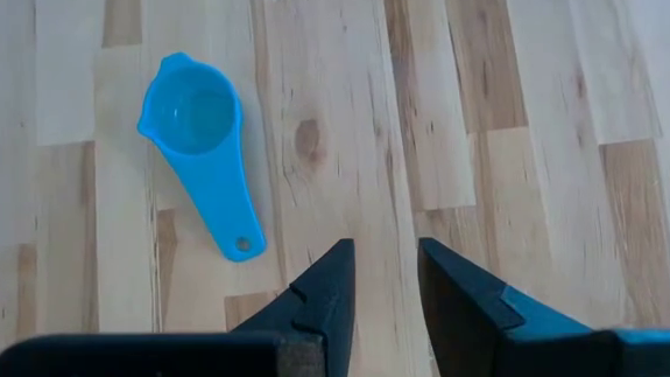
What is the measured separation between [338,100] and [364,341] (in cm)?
16.5

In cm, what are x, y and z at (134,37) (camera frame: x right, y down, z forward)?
(-15.1, -11.3, 29.0)

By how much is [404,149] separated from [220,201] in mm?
128

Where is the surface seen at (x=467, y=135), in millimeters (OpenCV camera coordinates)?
(92, -36, 257)

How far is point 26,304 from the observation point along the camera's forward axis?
0.27 m

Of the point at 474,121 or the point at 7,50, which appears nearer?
the point at 474,121

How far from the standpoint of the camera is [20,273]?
275mm

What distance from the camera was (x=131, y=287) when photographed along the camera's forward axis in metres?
0.27

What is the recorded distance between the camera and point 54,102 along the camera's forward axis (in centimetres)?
29.0

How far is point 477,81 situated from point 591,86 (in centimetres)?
7.9

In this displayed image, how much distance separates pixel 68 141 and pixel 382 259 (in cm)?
24.4

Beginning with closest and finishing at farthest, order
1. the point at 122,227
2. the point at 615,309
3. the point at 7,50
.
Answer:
the point at 615,309 < the point at 122,227 < the point at 7,50

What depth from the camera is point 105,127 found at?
0.28 m

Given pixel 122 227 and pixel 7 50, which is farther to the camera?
pixel 7 50

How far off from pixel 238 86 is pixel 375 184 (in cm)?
12.3

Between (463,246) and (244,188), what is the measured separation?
14.9 cm

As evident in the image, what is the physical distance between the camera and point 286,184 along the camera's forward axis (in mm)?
265

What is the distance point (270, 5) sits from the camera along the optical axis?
0.930 feet

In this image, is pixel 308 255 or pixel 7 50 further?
pixel 7 50

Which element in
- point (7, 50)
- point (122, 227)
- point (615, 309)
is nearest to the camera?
point (615, 309)

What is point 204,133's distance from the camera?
0.25 m

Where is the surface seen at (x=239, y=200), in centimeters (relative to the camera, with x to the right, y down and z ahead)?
(-6.1, 0.8, 24.7)

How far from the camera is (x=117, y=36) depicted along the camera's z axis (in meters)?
0.29
